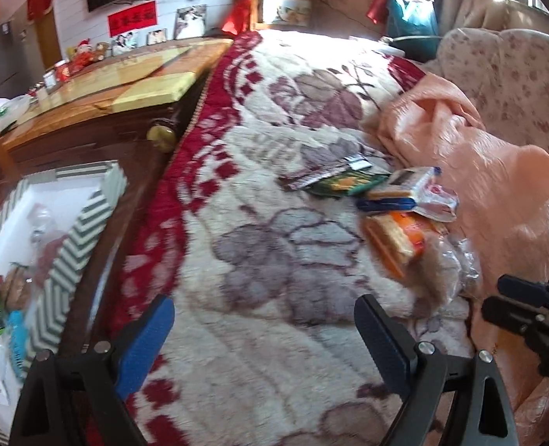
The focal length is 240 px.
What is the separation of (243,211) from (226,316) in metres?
0.106

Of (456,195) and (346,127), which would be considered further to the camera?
(346,127)

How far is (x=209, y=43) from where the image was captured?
85.9 cm

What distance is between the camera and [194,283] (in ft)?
0.570

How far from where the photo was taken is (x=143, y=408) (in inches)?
4.58

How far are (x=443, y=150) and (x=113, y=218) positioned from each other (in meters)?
0.419

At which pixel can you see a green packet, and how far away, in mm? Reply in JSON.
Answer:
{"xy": [349, 182], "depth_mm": 241}

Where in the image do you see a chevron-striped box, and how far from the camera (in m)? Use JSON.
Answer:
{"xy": [72, 250], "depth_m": 0.151}

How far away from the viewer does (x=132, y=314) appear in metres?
0.163

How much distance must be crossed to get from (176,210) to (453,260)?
10.70 inches

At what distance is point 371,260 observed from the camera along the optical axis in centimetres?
20.7

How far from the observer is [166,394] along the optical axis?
4.96 inches

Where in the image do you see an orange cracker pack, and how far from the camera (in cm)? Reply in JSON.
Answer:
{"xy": [395, 239], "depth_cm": 20.3}

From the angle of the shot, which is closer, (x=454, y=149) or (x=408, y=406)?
(x=408, y=406)

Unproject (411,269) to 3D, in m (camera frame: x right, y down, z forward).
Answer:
(0.127, 0.042, 0.192)

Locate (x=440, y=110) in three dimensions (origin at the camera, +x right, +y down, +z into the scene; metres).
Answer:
(0.292, -0.198, 0.312)

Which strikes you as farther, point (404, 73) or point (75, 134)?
point (75, 134)

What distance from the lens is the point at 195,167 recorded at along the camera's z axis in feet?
0.922

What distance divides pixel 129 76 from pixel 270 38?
1.489 feet

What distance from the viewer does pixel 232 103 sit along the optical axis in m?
0.390
